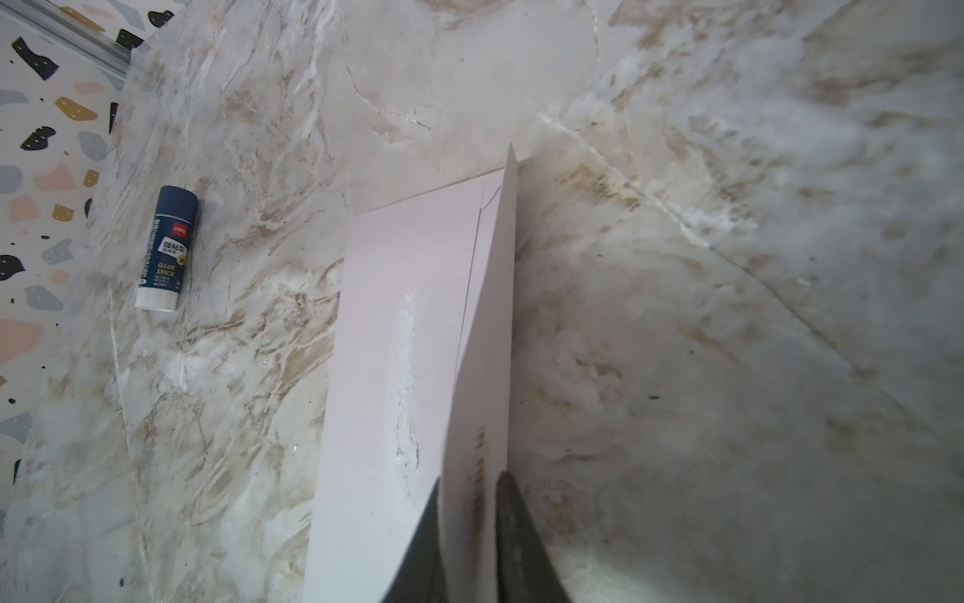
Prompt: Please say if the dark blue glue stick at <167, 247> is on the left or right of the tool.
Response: From what I can see, left.

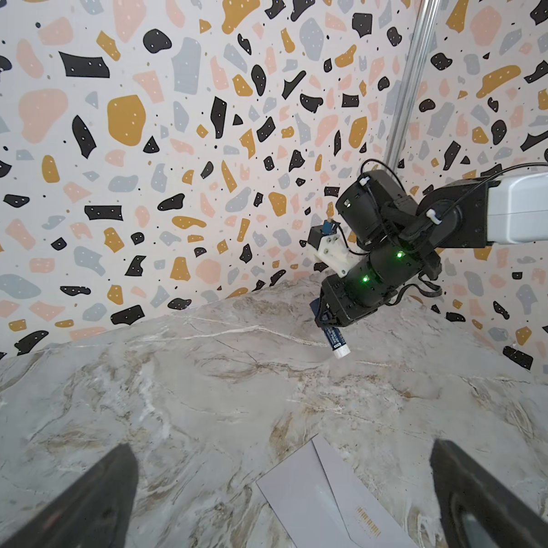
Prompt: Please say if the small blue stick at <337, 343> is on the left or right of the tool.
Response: From what I can see, right.

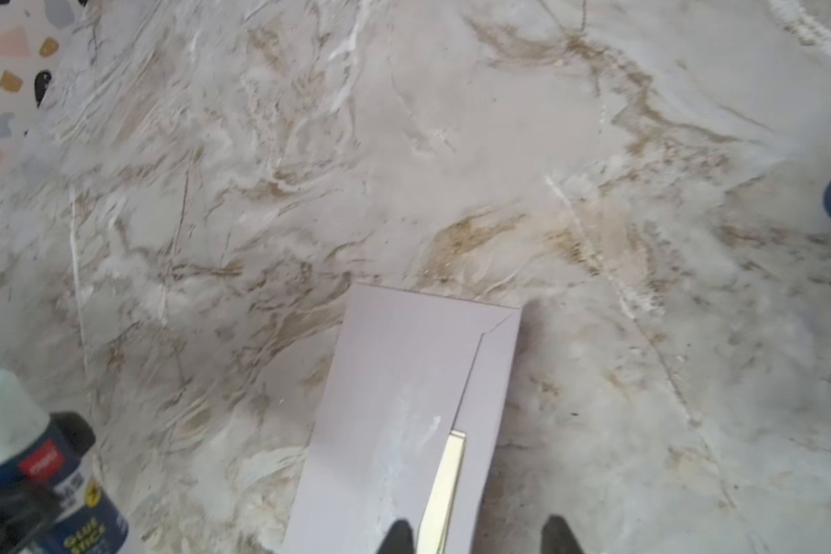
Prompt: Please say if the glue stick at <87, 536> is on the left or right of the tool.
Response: From what I can see, left.

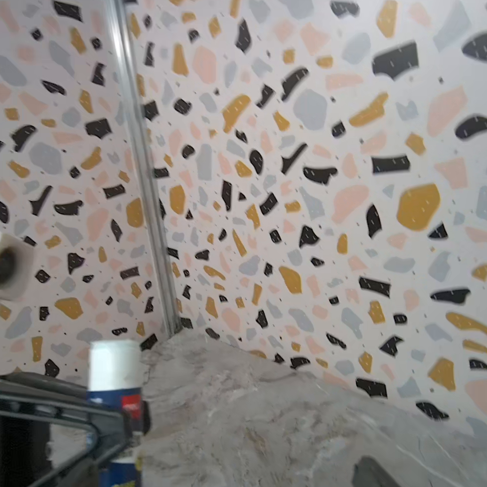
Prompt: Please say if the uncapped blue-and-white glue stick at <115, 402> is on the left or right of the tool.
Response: From what I can see, left.

